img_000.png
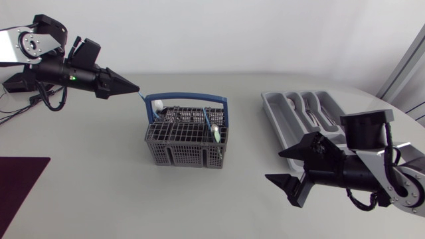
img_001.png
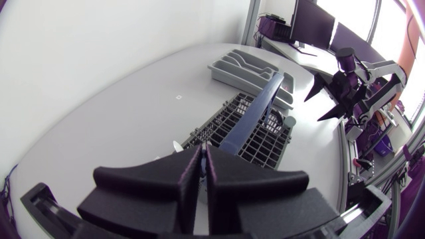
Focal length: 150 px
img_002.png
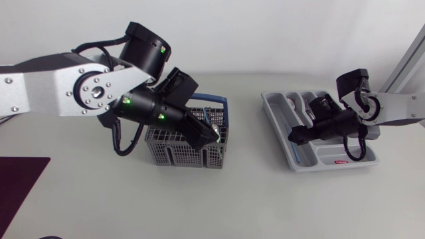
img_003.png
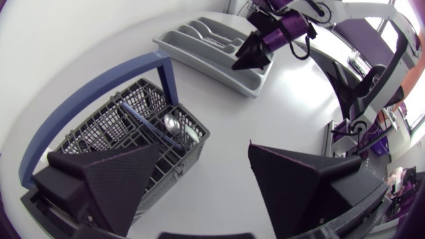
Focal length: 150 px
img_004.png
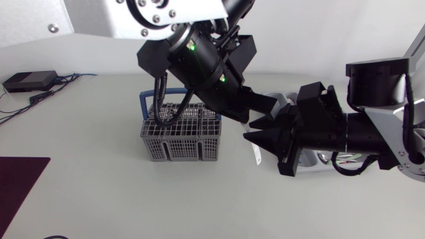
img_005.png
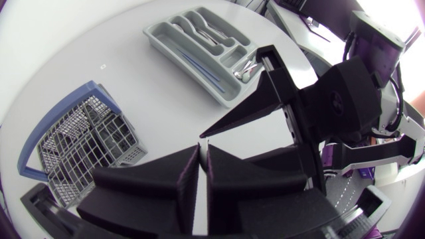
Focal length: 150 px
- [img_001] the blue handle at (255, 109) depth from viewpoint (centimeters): 16
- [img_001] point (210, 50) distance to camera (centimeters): 83
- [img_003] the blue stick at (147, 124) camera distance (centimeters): 18
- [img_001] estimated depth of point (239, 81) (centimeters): 53
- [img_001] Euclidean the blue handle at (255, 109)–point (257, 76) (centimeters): 45
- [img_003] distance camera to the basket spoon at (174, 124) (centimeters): 17
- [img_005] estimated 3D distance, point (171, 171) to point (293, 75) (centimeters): 63
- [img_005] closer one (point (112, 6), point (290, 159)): point (290, 159)
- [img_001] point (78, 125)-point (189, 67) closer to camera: point (78, 125)
